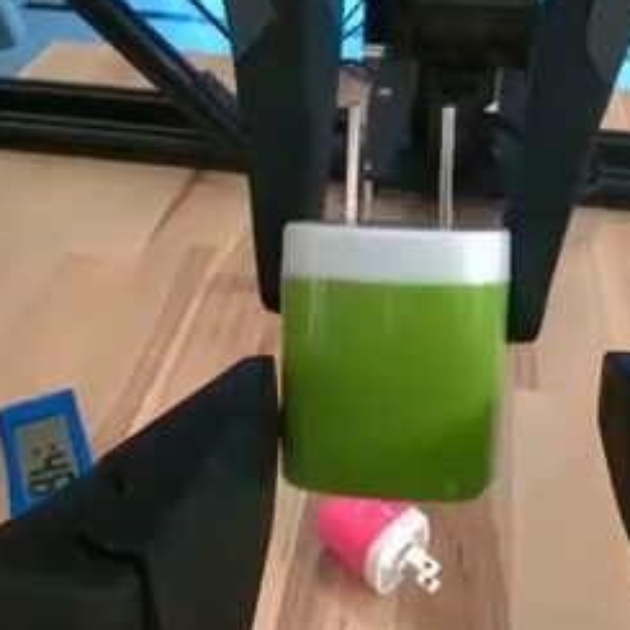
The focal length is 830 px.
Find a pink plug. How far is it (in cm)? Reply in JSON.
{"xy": [374, 541], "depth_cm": 30.9}
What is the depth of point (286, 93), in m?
0.119
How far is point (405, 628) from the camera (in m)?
0.309
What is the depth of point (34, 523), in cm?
6.3
